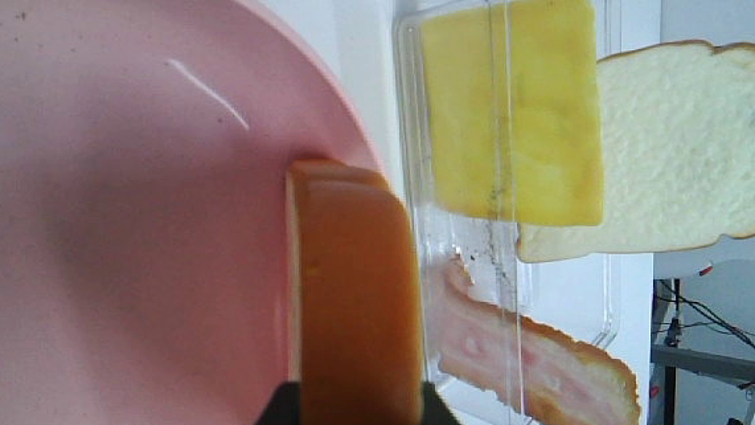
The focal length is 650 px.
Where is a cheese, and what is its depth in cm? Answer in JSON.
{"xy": [516, 146], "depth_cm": 24.4}
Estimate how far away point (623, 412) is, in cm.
23.9
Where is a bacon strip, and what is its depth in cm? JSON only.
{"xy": [581, 395], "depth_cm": 25.2}
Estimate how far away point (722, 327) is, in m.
3.035
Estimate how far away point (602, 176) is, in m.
0.231
